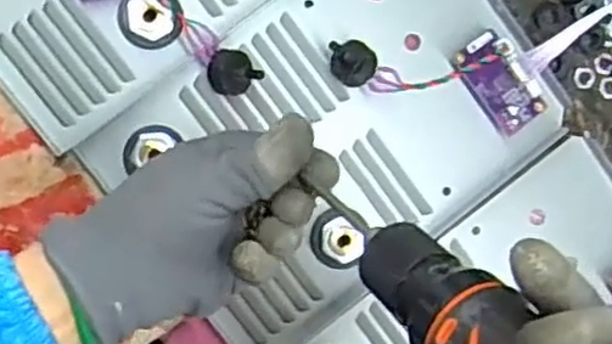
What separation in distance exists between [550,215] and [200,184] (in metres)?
0.271

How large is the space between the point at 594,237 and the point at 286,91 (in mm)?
227

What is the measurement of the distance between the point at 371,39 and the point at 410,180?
93 mm

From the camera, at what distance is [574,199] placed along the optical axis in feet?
1.760

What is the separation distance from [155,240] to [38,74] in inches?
7.06

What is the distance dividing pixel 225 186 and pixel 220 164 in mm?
11

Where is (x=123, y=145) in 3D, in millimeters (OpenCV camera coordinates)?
(-110, -16, 492)

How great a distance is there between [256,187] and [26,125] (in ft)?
0.624

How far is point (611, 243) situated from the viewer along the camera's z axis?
21.21 inches

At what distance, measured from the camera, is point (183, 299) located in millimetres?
380

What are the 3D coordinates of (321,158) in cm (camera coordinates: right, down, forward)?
(0.7, -0.6, 37.4)

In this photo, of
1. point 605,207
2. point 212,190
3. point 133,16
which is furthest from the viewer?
point 605,207

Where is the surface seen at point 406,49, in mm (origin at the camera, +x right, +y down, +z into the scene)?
(64, -78, 513)

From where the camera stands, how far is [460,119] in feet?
1.693

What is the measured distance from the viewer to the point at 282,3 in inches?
19.78

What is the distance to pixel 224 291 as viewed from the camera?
1.298ft

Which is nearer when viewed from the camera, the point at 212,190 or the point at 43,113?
the point at 212,190

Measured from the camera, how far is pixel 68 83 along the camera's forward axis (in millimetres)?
488

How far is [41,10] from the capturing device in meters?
0.485

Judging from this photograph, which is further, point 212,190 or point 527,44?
point 527,44

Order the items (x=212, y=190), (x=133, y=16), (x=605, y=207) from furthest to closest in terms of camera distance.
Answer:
(x=605, y=207), (x=133, y=16), (x=212, y=190)

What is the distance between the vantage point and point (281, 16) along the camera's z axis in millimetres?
502
